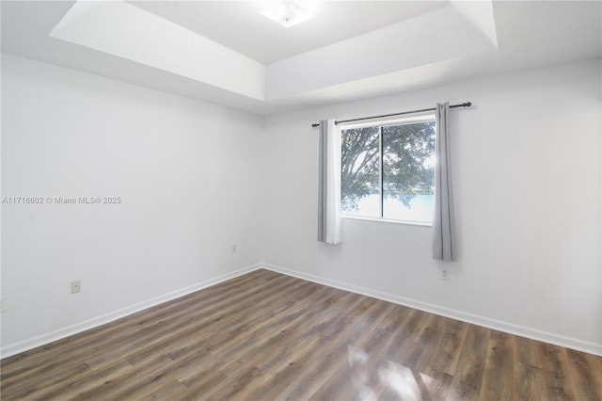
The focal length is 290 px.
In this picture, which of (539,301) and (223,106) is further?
(223,106)

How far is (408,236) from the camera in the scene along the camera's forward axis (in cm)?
323

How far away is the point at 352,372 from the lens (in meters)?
2.08

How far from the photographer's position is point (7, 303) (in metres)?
2.26

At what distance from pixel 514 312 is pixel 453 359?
886mm

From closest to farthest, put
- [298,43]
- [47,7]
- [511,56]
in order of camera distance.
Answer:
[47,7]
[511,56]
[298,43]

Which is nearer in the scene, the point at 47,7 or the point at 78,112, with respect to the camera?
the point at 47,7

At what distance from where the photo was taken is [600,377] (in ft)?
6.60

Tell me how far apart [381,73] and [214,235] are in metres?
2.76

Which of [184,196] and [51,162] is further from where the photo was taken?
[184,196]

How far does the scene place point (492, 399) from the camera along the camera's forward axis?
5.96ft

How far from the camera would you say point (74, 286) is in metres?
2.62

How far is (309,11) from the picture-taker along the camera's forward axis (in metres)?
2.38

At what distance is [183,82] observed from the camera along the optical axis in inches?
115

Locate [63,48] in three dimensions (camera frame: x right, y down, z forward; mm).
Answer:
(-1780, -1138, 2172)

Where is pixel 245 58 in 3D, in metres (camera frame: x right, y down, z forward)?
(-0.63, -1.59, 3.26)

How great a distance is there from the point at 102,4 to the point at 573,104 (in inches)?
149

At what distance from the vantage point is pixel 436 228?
2.94 m

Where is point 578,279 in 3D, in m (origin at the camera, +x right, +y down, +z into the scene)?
(2.29, 0.65, 2.39)

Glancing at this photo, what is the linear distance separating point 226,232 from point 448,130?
2.96m

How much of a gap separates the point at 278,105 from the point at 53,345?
3333 mm

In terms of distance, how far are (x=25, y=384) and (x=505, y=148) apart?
4.15 m

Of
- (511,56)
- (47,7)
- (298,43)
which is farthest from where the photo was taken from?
(298,43)
